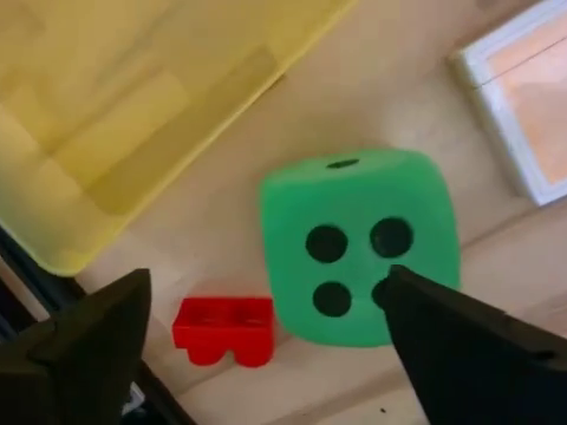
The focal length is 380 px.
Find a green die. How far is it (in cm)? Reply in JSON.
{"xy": [359, 217], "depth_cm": 15.3}
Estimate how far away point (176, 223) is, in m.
0.25
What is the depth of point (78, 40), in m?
0.23
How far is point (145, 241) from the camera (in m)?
0.26
